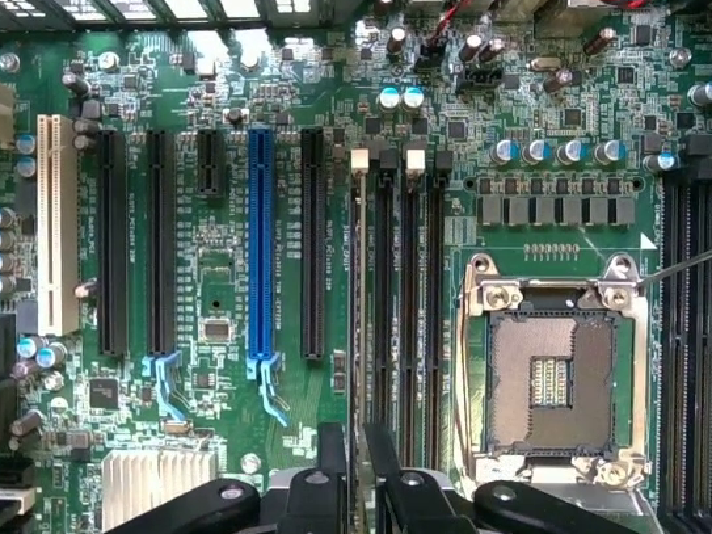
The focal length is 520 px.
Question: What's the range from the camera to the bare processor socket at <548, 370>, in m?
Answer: Around 0.207 m.

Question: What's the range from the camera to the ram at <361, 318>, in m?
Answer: Around 0.205 m.

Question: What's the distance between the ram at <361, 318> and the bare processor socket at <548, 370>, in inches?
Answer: About 3.1 in.

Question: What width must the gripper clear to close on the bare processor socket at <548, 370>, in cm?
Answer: Somewhere near 4.9 cm.

